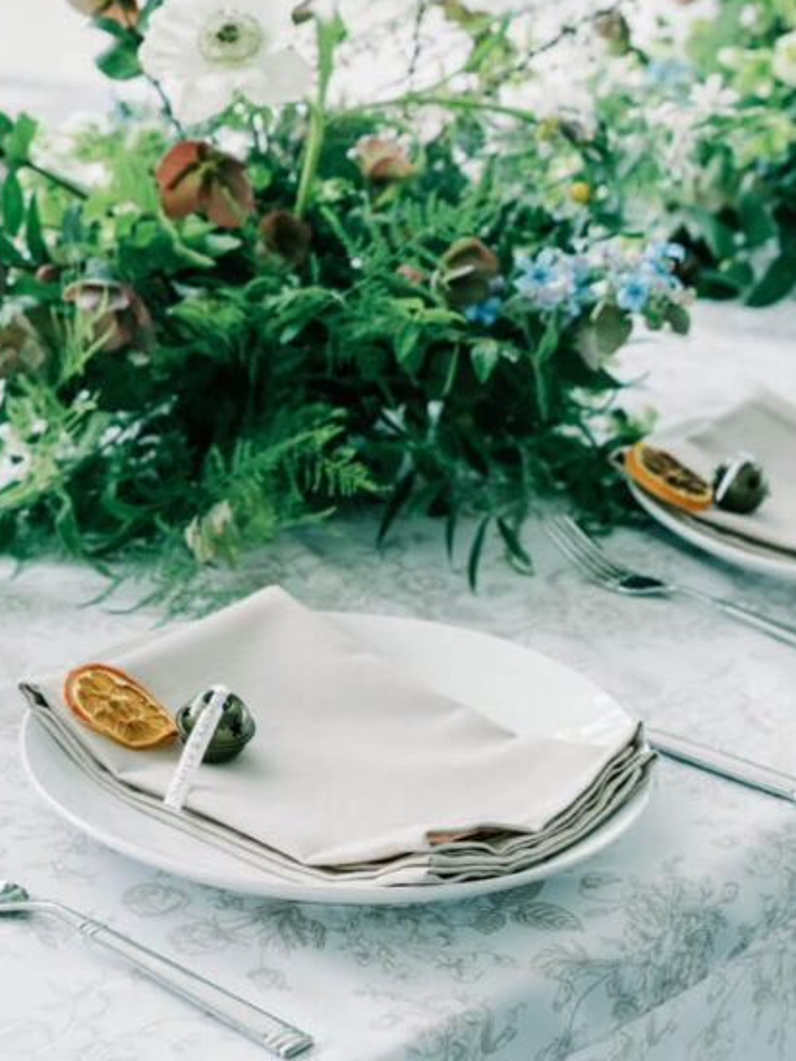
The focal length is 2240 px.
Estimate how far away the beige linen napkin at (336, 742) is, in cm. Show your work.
Edges: (22, 687), (634, 818)
True size ≈ 26.7 cm
Size in pixels = √((634 − 22)² + (818 − 687)²) = 626 px
Depth = focal length × true size / size in pixels = 2240 × 26.7 / 626 = 95.5 cm
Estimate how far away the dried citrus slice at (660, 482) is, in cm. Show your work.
Edges: (625, 448), (709, 509)
True size ≈ 5.8 cm
Size in pixels = √((709 − 625)² + (509 − 448)²) = 104 px
Depth = focal length × true size / size in pixels = 2240 × 5.8 / 104 = 124.9 cm
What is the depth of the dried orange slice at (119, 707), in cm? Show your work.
Edges: (70, 671), (168, 745)
True size ≈ 5.3 cm
Size in pixels = √((168 − 70)² + (745 − 671)²) = 123 px
Depth = focal length × true size / size in pixels = 2240 × 5.3 / 123 = 96.5 cm
